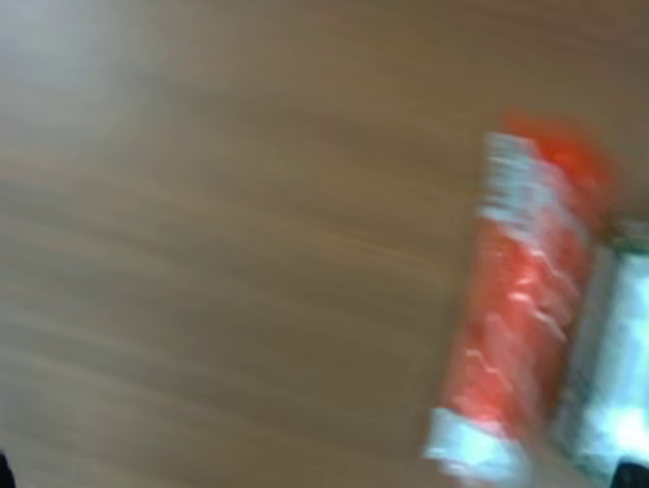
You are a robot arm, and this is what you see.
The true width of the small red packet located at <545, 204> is 4.5 cm.
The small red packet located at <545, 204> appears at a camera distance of 24.7 cm.
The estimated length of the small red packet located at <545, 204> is 16.0 cm.
